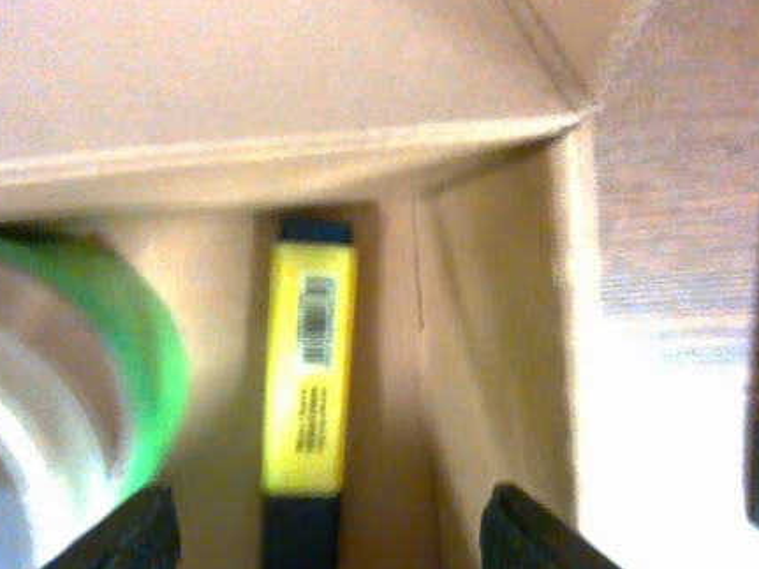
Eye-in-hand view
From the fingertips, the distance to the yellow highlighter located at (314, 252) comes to 0.09m.
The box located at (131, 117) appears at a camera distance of 0.09m.
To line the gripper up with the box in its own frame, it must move 0.06m up.
